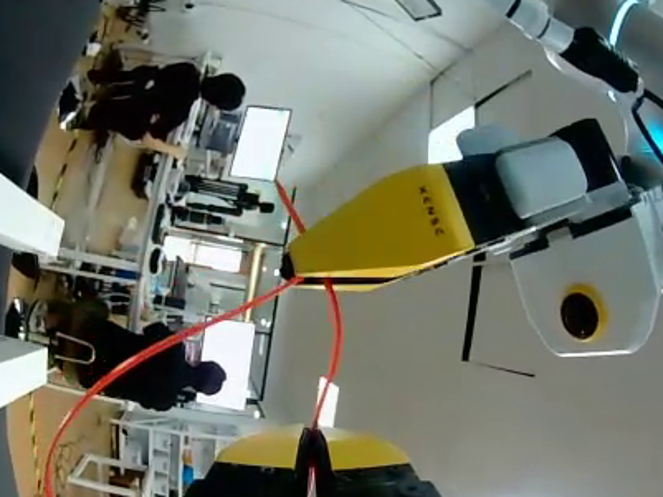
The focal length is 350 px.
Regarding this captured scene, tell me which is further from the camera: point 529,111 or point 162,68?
point 529,111

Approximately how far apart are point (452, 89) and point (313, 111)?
173.4 cm

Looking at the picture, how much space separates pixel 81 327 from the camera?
1.352 m

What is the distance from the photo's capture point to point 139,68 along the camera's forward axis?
1.508 m

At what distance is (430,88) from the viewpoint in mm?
2952

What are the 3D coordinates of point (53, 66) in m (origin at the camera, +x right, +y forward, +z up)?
(-0.476, 0.402, 0.336)

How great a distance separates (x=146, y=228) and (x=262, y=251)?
14.543 ft

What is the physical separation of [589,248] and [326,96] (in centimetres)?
374.6

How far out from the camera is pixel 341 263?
0.092m

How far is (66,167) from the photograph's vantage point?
174.9 cm

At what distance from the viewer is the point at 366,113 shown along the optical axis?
12.242ft

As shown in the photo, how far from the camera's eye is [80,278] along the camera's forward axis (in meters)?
2.253

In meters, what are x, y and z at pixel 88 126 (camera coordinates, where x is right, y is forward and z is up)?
(-1.315, 1.493, 0.709)

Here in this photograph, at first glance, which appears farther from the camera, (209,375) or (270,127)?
(270,127)

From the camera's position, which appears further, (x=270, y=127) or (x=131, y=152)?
(x=131, y=152)

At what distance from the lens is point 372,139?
4121 millimetres

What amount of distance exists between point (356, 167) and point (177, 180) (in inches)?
112.85
